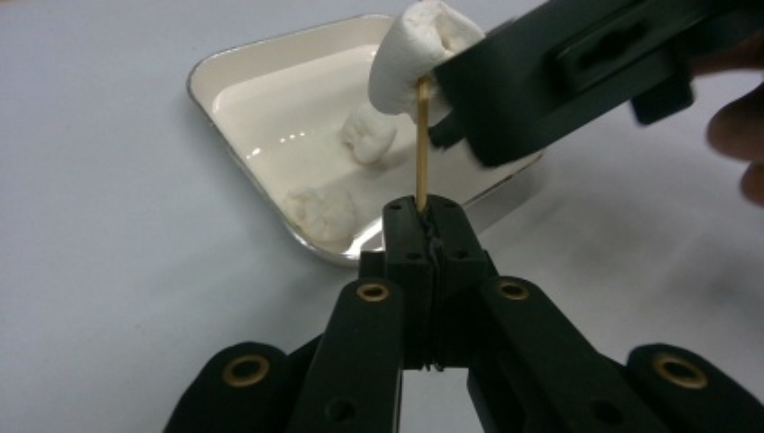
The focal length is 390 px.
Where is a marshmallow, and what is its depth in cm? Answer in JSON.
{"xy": [370, 130], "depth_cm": 19.7}
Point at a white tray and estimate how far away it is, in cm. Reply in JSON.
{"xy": [276, 89], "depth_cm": 22.7}
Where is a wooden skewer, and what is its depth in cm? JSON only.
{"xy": [422, 85], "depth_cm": 10.4}
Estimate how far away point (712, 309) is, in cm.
18.3
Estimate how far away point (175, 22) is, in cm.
25.6
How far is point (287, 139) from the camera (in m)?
0.205
